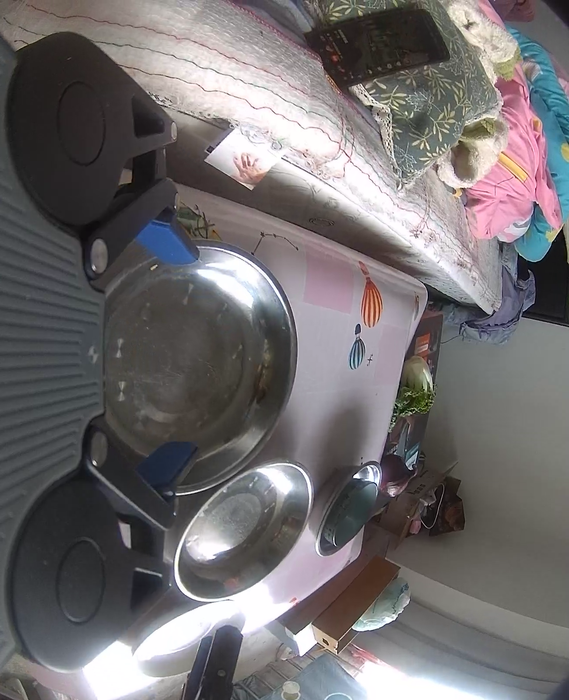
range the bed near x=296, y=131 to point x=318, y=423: 33.6 centimetres.
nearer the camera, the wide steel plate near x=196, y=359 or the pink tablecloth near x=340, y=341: The wide steel plate.
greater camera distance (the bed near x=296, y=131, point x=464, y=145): Point x=464, y=145.
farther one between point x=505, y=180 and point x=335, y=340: Point x=505, y=180.
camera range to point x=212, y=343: 27.6 centimetres.
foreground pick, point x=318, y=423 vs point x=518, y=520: Point x=318, y=423.
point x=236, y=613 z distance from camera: 34.3 centimetres.
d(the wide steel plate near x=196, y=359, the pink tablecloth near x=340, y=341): 21.1 centimetres.
